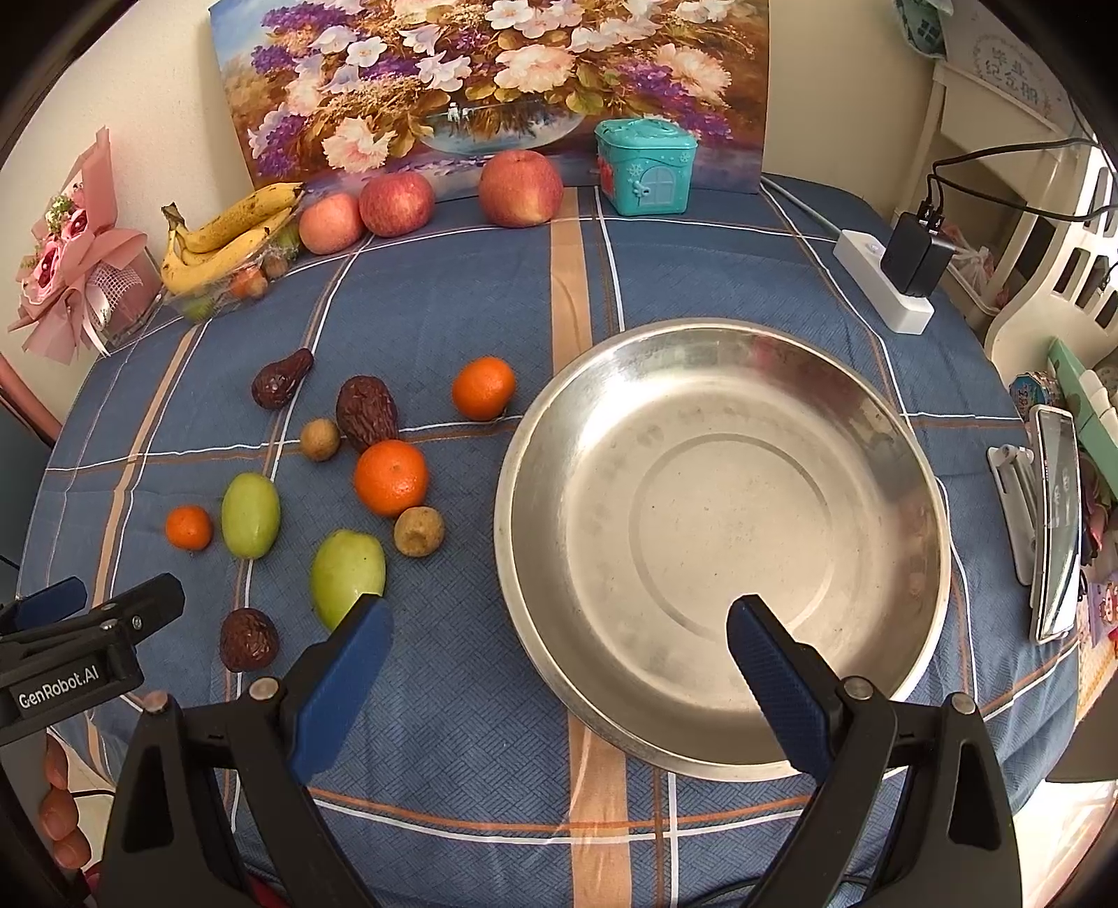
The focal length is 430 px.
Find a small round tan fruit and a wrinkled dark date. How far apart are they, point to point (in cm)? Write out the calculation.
Small round tan fruit: pixel (420, 528), depth: about 19.4 cm
Wrinkled dark date: pixel (273, 385), depth: about 24.6 cm
Difference in the image plane: about 16.0 cm
Depth difference = 24.6 - 19.4 = 5.2 cm
Straight-line distance = sqrt(difference in the image plane^2 + depth difference^2) = sqrt(16.0^2 + 5.2^2) = 16.8 cm
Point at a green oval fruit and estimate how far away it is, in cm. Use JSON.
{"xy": [250, 506], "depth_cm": 19.6}
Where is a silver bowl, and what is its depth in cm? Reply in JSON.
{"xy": [697, 464], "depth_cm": 21.9}
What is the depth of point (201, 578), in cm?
20.6
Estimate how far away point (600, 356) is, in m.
0.22
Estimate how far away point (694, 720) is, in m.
0.15
